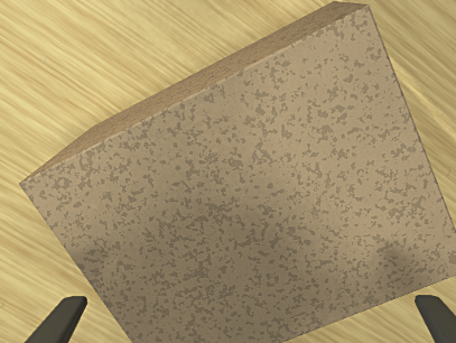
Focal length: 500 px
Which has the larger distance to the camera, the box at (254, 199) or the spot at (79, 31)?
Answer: The spot at (79, 31)
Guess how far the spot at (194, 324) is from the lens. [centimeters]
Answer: 20.8 cm
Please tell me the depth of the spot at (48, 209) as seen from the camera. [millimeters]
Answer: 195 mm
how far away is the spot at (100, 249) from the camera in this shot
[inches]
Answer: 7.8 in
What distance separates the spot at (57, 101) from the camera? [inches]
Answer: 10.8 in
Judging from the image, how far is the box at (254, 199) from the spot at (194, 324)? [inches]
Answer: 2.5 in
